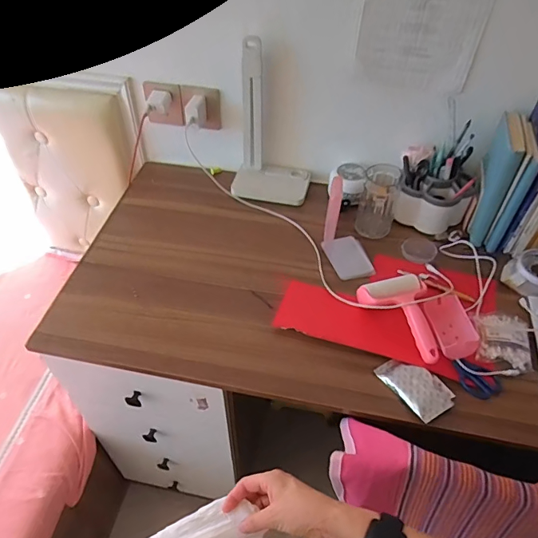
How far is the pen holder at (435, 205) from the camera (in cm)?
93.2
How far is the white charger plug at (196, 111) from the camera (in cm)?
96.6
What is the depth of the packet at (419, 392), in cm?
70.7
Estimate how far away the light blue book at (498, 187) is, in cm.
87.5
